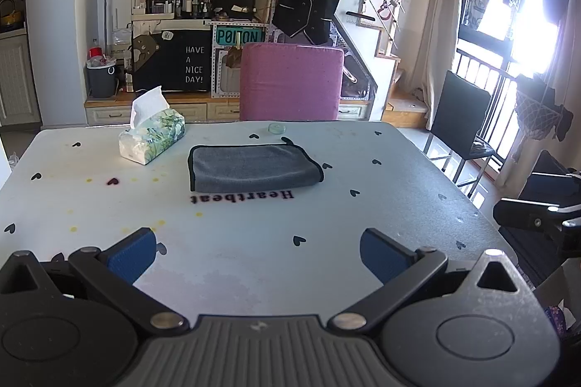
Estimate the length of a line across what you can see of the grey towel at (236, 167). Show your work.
Real size ~ 29.0 cm
Edge pixels: (190, 172), (312, 160)
Size in pixels = sqrt((312 - 190)**2 + (172 - 160)**2) = 123 px
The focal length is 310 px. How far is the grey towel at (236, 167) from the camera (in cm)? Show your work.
Distance = focal length * real size / size in pixels = 310 * 29.0 / 123 = 73.1 cm
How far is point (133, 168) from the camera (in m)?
0.683
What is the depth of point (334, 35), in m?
2.191
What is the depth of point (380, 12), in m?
2.146
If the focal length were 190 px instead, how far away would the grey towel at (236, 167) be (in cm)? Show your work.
Distance = focal length * real size / size in pixels = 190 * 29.0 / 123 = 44.8 cm
